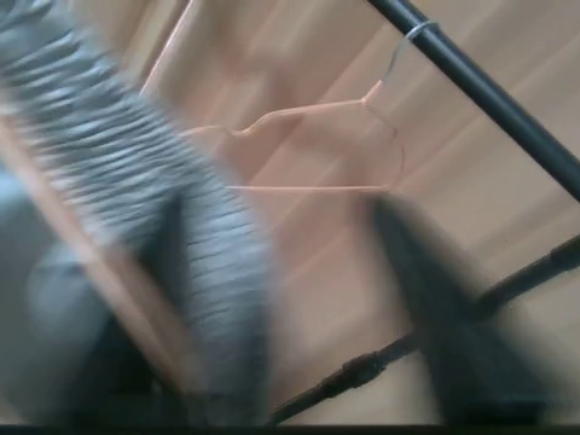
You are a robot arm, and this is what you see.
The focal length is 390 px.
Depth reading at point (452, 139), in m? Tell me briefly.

Point (452, 139) is at a depth of 0.531 metres.

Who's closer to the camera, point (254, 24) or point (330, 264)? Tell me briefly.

Of point (254, 24) and point (330, 264), the shallower in depth is point (254, 24).

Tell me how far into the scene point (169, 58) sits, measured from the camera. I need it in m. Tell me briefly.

Along the camera's viewing axis, point (169, 58) is 0.656 metres out.

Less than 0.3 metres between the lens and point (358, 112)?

nope

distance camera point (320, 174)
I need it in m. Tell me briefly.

The camera sees point (320, 174) at a depth of 0.622 metres.

